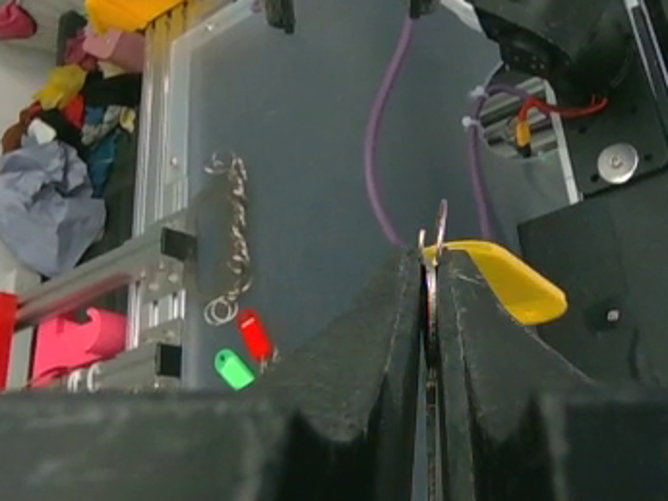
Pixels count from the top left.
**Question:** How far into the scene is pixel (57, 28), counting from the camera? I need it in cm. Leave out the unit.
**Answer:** 264.0

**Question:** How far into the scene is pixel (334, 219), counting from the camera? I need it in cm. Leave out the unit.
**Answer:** 68.2

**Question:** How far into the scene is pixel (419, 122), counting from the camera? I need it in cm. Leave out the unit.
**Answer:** 64.8

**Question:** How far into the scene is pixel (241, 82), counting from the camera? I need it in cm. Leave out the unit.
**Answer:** 82.6

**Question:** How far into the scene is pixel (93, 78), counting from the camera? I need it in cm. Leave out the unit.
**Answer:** 254.2

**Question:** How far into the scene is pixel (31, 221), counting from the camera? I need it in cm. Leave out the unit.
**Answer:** 233.6

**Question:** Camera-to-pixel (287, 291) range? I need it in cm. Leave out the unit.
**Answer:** 69.9

